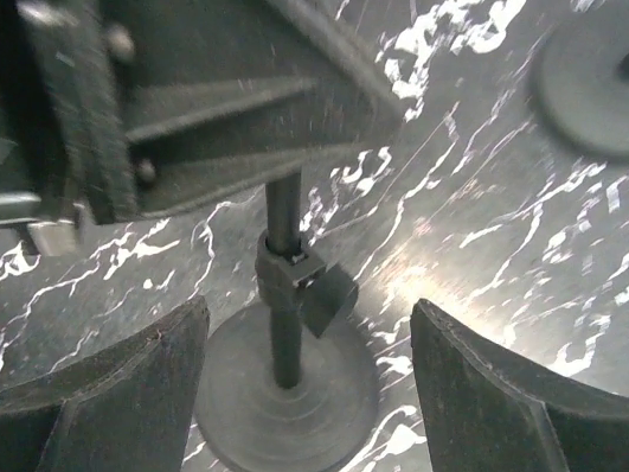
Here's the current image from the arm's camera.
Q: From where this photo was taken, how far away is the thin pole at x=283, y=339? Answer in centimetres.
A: 22.2 cm
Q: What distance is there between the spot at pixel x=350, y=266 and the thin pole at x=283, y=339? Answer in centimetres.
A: 11.3 cm
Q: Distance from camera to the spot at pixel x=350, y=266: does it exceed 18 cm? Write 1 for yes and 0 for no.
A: 1
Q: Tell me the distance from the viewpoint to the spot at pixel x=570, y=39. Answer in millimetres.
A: 311 mm
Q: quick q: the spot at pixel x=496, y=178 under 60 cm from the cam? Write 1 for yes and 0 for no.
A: 1
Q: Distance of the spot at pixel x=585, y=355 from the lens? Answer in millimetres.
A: 290 mm
